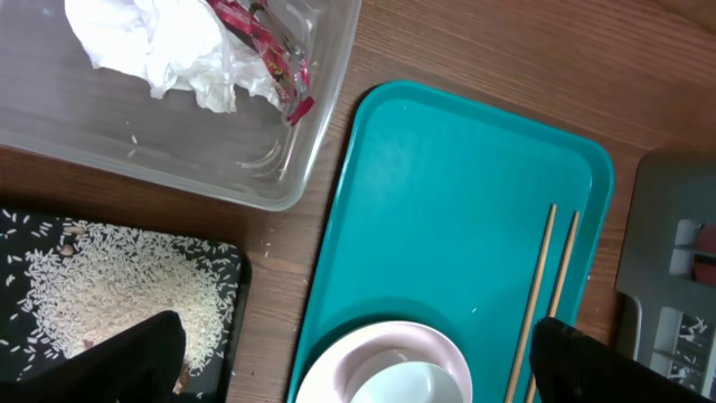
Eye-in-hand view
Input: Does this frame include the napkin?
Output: yes
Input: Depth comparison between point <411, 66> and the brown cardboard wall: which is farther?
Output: not in view
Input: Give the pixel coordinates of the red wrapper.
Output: <263, 50>
